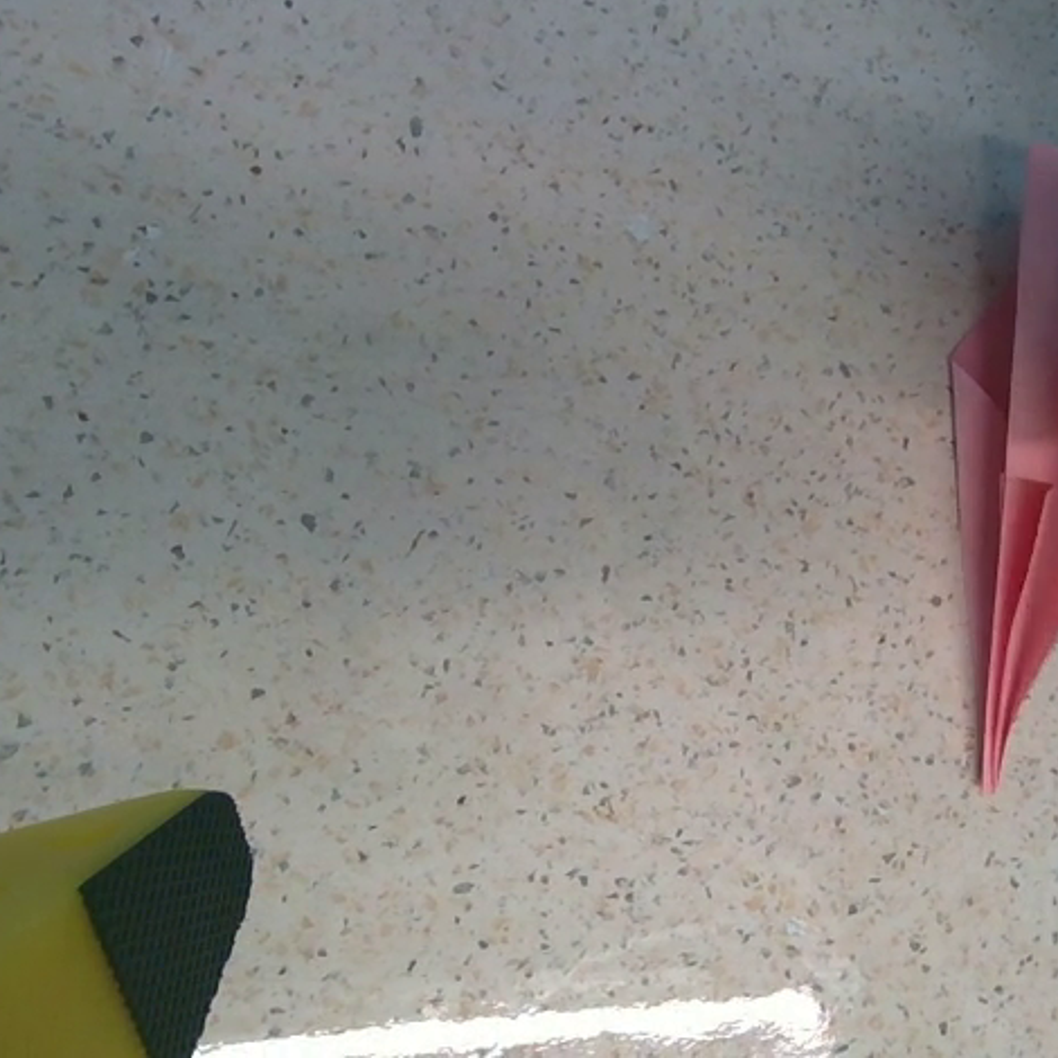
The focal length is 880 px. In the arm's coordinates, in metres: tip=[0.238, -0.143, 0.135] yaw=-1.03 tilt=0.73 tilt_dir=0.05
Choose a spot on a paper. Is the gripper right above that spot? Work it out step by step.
Paper: pixel (1038, 518)
Where the gripper would land: (458, 735)
Gap right in the picture ≈ 0.173 m
Gap up in the picture ≈ 0.062 m
Picture right, in the arm's axes = (cos(yaw), sin(yaw)) = (cos(-1.03), sin(-1.03)) = (0.515, -0.857)
Picture up, in the arm's axes = (-sin(yaw), cos(yaw)) = (0.857, 0.515)
Move = gap right · picture right + gap up · picture up = 0.173 · (0.515, -0.857) + 0.062 · (0.857, 0.515) = (0.142, -0.116) m
Target = tip + move = (0.238, -0.143) + (0.142, -0.116) = (0.380, -0.259) m
Length of the move = √(0.142² + (-0.116)²) = 0.183 m
Lined up (within 0.02 m)? 0.183 ≥ 0.02, so no
